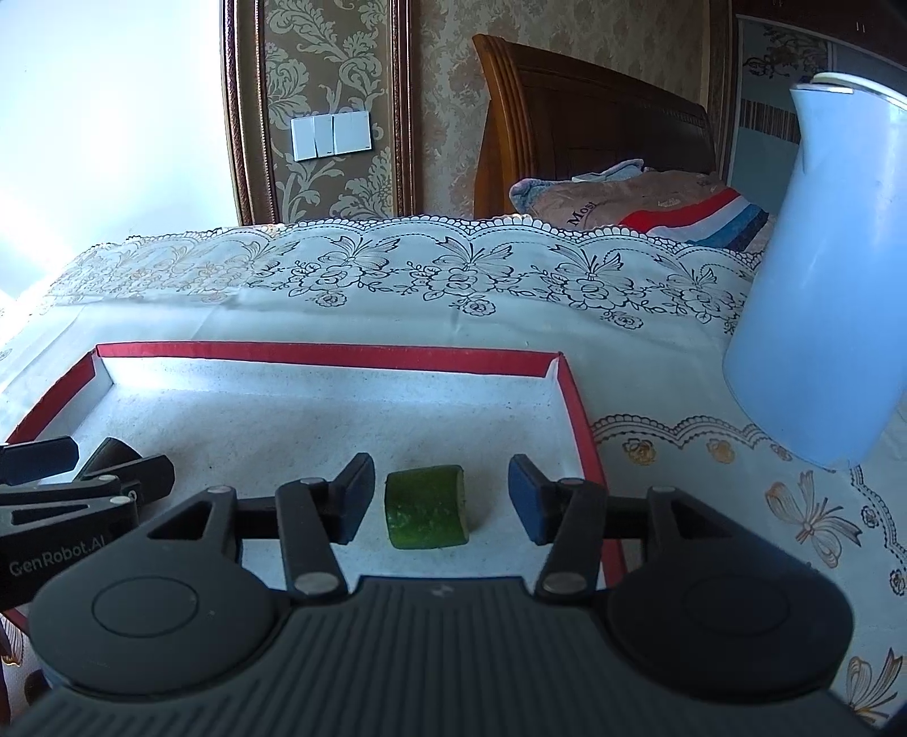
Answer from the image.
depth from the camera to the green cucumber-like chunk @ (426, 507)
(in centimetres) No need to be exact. Close to 15 cm.
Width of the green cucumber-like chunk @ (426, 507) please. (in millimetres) It measures about 29 mm.
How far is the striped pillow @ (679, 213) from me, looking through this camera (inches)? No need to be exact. It's 40 in away.
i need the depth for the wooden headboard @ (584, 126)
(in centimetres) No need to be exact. 111 cm from the camera.
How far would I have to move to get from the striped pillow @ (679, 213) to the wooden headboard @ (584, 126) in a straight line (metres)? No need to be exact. About 0.39 m.
